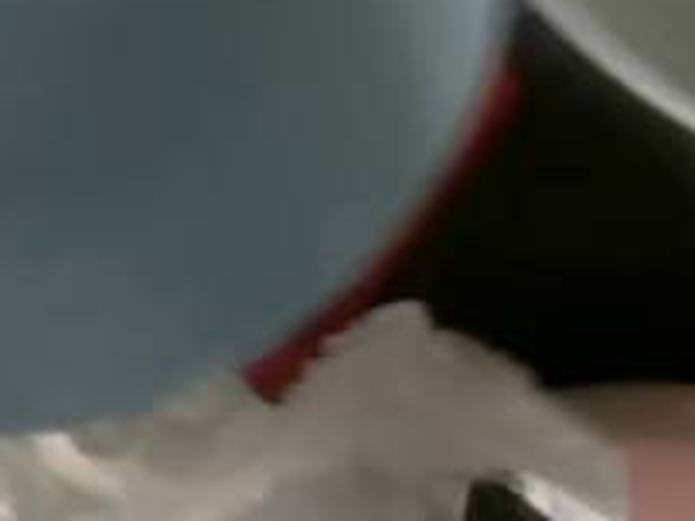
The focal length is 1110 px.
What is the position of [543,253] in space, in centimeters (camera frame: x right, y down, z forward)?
(2.3, -0.1, 14.0)

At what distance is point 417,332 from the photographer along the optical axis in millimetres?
135

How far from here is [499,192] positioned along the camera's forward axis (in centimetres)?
13.4

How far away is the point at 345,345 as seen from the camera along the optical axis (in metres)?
0.132

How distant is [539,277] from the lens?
141 mm

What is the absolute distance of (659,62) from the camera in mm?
112

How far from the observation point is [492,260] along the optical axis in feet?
0.455

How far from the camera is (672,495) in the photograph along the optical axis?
0.424ft

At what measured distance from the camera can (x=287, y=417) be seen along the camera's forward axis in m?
0.126

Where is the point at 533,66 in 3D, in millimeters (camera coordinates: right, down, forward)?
(20, -22, 125)

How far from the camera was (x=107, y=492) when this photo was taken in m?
0.124
